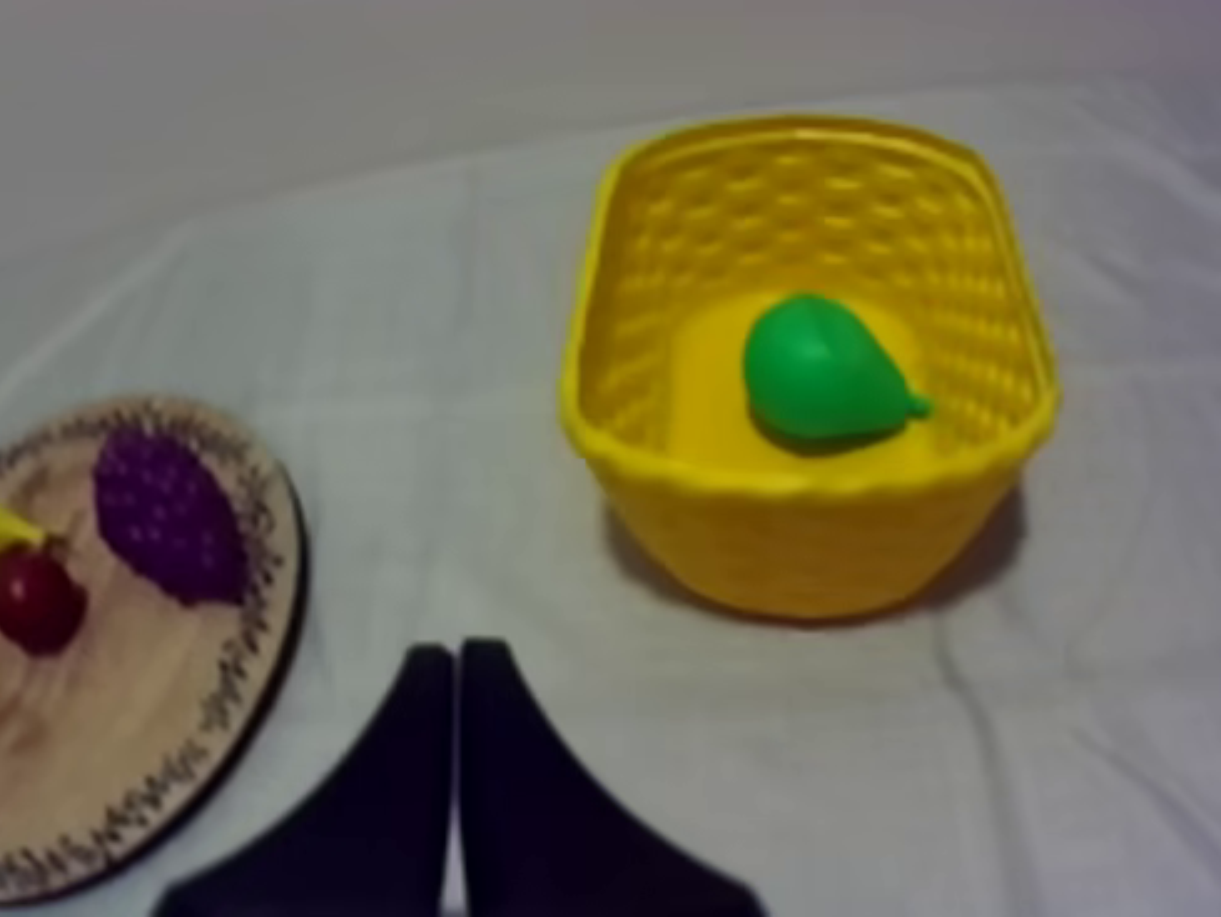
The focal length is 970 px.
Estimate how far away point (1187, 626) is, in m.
0.320
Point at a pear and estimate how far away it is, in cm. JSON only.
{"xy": [828, 370], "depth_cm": 40.0}
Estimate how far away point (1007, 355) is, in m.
0.343
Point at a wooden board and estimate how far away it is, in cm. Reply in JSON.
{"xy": [6, 731], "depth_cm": 42.2}
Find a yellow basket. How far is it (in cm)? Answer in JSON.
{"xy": [803, 549], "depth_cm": 31.7}
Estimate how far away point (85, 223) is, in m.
0.689
